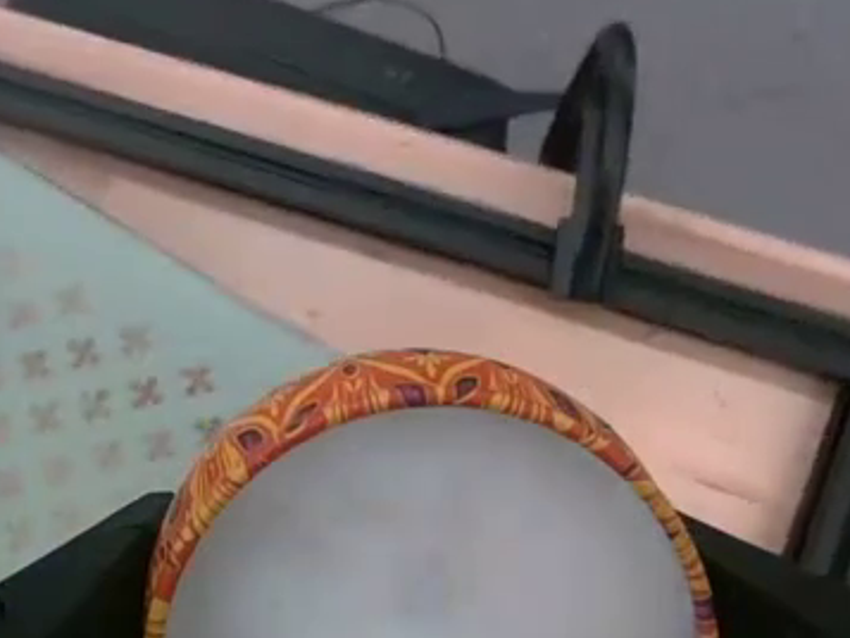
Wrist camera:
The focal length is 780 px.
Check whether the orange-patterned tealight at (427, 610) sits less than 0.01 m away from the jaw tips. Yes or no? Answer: No.
